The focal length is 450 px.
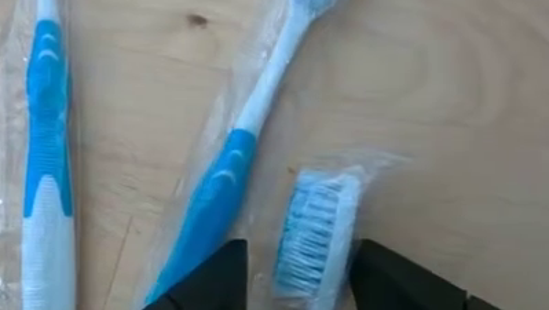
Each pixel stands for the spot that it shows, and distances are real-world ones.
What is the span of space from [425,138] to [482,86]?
0.019 m

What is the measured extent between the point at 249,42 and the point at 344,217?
0.056m

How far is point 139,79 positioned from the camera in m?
0.134

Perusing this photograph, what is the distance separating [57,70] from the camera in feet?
0.431

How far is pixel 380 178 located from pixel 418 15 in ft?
0.148

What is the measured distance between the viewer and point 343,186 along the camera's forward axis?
11.1cm

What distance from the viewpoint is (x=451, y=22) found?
12.0 cm

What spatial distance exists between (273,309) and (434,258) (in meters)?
0.043

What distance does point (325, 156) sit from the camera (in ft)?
0.393

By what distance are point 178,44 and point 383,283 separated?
0.089 m

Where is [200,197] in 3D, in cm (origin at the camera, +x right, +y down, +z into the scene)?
(-2.0, 1.2, 11.8)

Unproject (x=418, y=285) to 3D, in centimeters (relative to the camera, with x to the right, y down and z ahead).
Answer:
(2.5, 2.3, 7.7)

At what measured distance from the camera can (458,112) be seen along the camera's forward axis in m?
0.116

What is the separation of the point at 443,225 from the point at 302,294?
0.040 metres

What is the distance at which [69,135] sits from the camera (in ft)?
0.437

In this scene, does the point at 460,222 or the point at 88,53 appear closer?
the point at 460,222

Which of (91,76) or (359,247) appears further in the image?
(91,76)

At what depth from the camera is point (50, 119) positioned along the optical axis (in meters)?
0.130

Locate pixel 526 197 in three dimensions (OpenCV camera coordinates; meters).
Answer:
(0.061, 0.010, 0.109)

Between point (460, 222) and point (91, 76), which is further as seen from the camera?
point (91, 76)

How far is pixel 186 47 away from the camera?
13.2 centimetres
